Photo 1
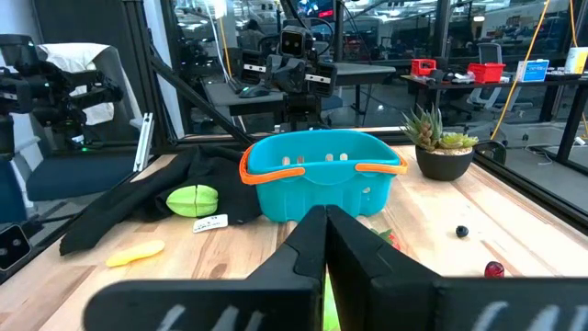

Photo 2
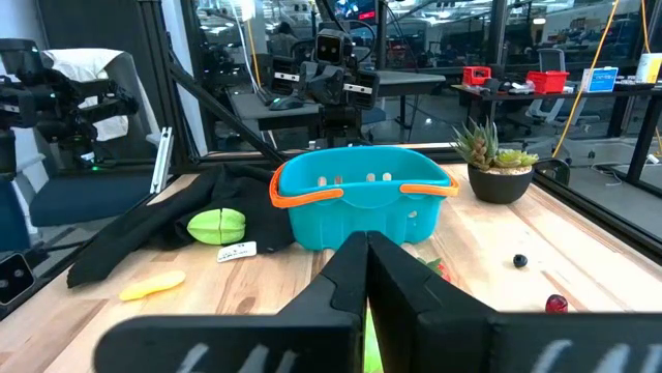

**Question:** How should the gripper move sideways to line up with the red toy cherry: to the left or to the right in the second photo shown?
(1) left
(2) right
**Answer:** 2

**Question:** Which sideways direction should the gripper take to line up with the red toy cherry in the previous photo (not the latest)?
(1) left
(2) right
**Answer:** 2

